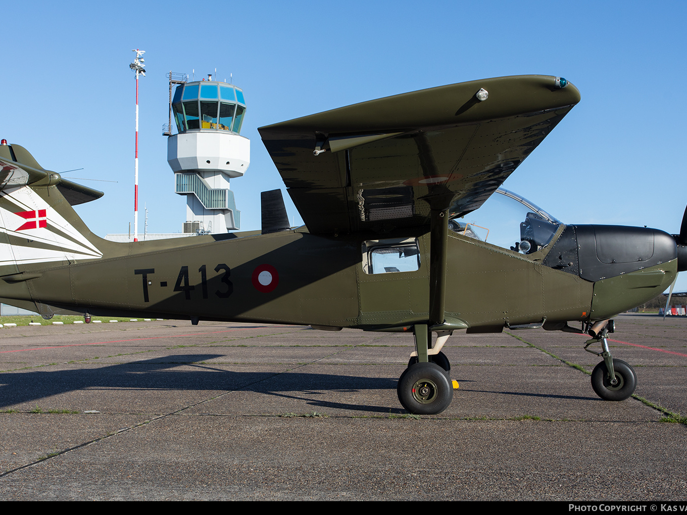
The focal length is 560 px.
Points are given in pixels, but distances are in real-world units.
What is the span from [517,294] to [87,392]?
5878 millimetres

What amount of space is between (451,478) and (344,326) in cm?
338

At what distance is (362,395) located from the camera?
24.5 feet

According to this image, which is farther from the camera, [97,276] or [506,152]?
[97,276]

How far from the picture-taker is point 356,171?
5221mm

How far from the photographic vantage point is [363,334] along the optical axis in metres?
23.0

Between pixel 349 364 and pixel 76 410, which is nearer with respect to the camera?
pixel 76 410

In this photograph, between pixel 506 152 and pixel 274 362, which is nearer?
pixel 506 152

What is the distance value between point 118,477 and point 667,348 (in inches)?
607

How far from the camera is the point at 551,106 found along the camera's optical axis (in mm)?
4227

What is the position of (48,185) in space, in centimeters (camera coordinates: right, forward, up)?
(-413, 756, 101)

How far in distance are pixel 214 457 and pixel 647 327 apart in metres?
30.4

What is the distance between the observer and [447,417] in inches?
239

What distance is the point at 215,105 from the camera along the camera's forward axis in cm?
5356

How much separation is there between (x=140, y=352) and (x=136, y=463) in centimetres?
1008

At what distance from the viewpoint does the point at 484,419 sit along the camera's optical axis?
592 centimetres

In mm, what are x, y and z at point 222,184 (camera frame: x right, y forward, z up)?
(-12186, 55586, 7348)

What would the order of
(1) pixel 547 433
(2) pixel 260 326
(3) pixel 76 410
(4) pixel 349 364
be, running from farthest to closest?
(2) pixel 260 326
(4) pixel 349 364
(3) pixel 76 410
(1) pixel 547 433

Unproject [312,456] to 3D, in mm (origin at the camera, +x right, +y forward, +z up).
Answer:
(-256, 4477, -1601)

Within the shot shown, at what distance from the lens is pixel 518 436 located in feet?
17.0

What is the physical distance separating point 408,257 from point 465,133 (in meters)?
2.58

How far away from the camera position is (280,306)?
281 inches

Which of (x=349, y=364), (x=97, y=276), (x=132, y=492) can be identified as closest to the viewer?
(x=132, y=492)
